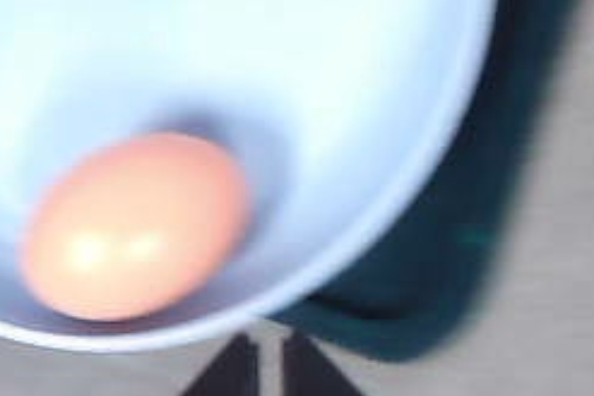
The brownish-pink egg has a width of 4.1 cm.
The brownish-pink egg at (140, 222) and the black tray at (402, 298) are 7.5 cm apart.
In the real world, the longest dimension of the brownish-pink egg is about 6.0 cm.
The range from the camera to the brownish-pink egg is 26.2 cm.
